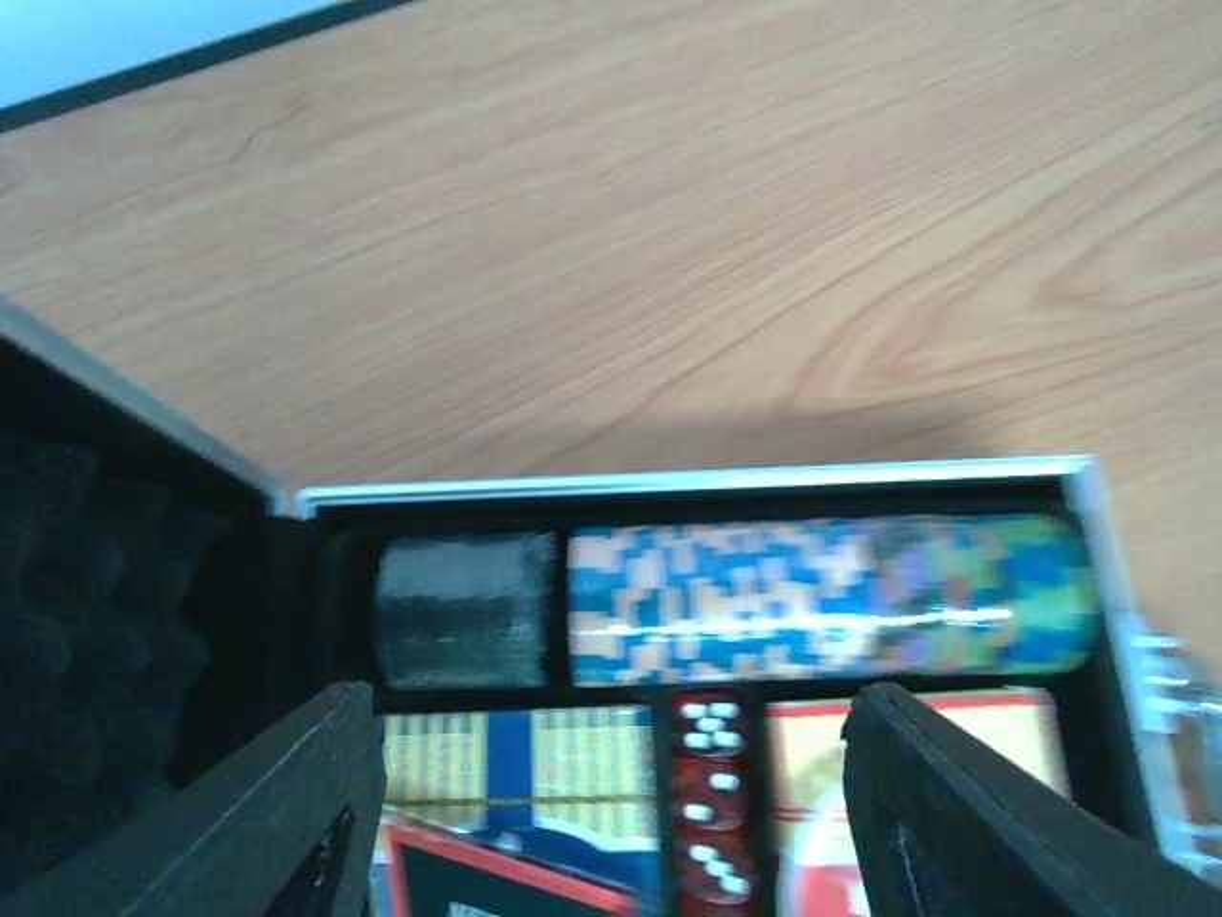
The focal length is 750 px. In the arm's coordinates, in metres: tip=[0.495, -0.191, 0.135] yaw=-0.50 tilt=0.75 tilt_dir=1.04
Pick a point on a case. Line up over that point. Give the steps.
Case: pixel (287, 625)
Going straight down, the gripper lands at: (606, 723)
Offset right in the image ≈ -0.076 m
Offset up in the image ≈ 0.021 m
Image right, in the arm's axes = (cos(yaw), sin(yaw)) = (cos(-0.50), sin(-0.50)) = (0.878, -0.479)
Image up, in the arm's axes = (-sin(yaw), cos(yaw)) = (0.479, 0.878)
Move = offset right * image right + offset up * image up = -0.076 * (0.878, -0.479) + 0.021 * (0.479, 0.878) = (-0.057, 0.055) m
New position = tip + move = (0.495, -0.191) + (-0.057, 0.055) = (0.438, -0.136) m
Distance to move = sqrt((-0.057)^2 + 0.055^2) = 0.079 m
Lined up before moving (within 0.02 m)? 0.079 >= 0.02, so no
